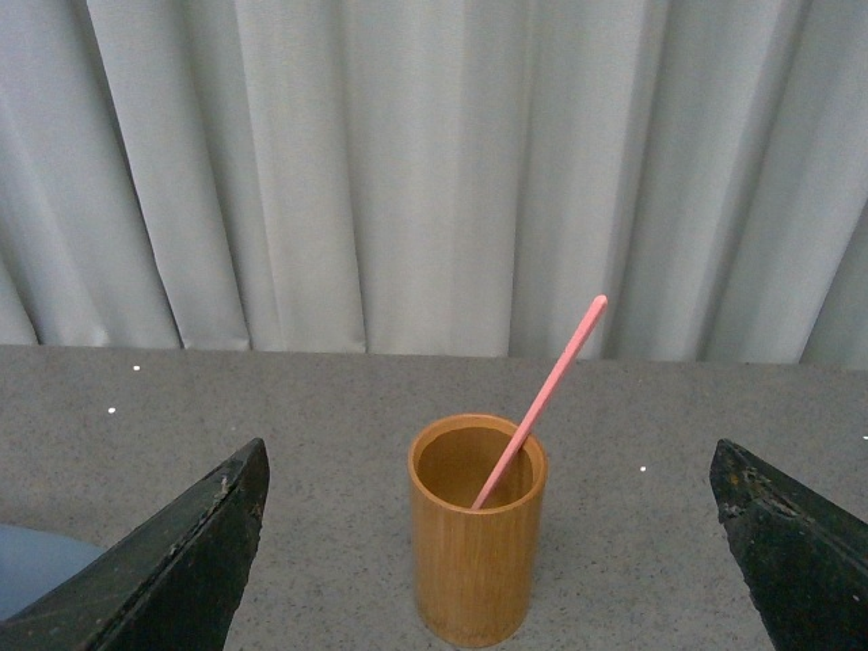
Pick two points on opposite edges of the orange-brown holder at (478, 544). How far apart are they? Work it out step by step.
Real size ≈ 7.2 cm
Opposite edges: (412, 530), (537, 530)
Apparent size = 537 - 412 = 125 px
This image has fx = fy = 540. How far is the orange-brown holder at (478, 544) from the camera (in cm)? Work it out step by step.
Depth = focal length * real size / apparent size = 540 * 7.2 / 125 = 31.1 cm
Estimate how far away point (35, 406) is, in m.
0.562
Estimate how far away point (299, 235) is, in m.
0.561
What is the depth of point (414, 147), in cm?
53.3
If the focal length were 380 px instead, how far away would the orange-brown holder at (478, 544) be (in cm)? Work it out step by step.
Depth = focal length * real size / apparent size = 380 * 7.2 / 125 = 21.9 cm
